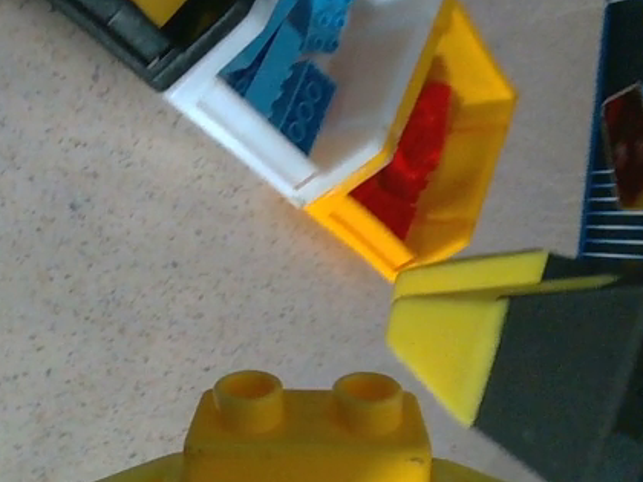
### Which one is closer to the lens, pixel (400,20) or pixel (81,349), in this image?
Pixel (81,349).

### What is the depth value of pixel (215,357)?
~0.393 m.

### What depth does the camera see pixel (580,98) at?
~0.760 m.

### Is the camera closer to pixel (434,259) than to pixel (213,97)?
No.

### is pixel (339,35) closer than 0.7 m to the camera
Yes.

